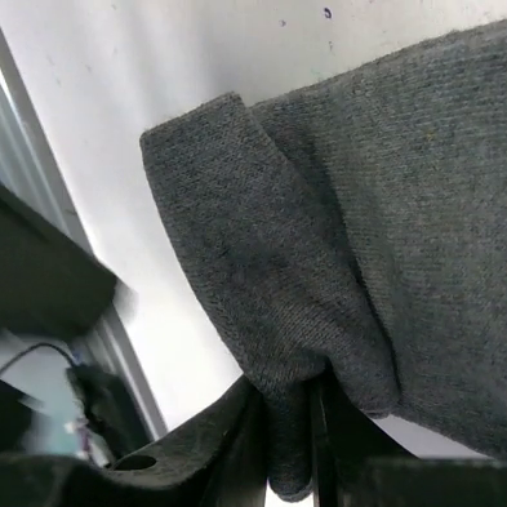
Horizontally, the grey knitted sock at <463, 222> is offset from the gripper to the right.
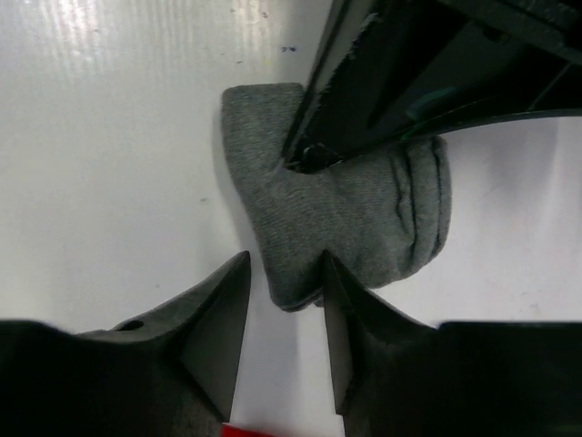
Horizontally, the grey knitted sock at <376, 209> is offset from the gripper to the right.
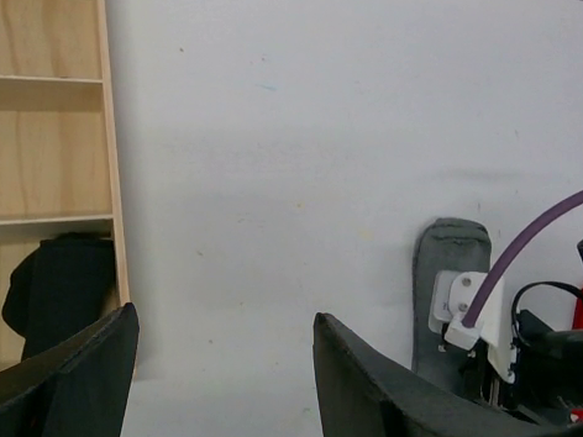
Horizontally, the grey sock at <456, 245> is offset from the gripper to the right.
